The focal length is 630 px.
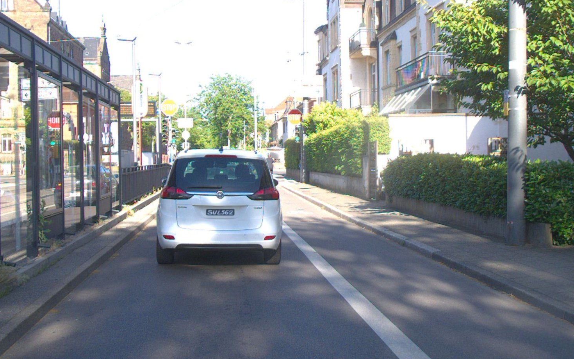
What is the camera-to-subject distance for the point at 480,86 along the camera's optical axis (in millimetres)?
12718

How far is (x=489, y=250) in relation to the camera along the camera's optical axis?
9.68 m

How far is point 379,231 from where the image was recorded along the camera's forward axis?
13.8 meters

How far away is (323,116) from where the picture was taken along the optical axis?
3203cm

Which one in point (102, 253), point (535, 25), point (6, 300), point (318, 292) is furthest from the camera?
point (535, 25)

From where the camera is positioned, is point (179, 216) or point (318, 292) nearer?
point (318, 292)

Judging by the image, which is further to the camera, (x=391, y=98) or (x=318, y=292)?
(x=391, y=98)

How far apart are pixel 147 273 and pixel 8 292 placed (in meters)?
2.23

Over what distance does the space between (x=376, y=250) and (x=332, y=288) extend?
11.3ft

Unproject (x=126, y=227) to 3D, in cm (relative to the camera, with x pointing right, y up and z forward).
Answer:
(-320, -91, 1257)

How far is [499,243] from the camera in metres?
10.3

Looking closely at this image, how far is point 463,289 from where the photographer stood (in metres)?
7.52

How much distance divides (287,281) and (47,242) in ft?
10.3

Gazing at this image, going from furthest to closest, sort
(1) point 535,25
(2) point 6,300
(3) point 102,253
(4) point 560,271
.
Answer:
(1) point 535,25, (3) point 102,253, (4) point 560,271, (2) point 6,300

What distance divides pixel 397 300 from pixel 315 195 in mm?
17116

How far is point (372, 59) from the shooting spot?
4072cm

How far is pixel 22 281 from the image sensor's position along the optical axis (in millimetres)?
6814

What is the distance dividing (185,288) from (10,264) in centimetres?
191

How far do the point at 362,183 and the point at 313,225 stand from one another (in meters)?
7.88

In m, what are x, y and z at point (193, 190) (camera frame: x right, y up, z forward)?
(-1.22, -0.14, 8.29)

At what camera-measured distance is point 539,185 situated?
991cm

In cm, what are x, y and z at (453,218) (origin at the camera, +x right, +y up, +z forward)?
(357, -81, 1361)
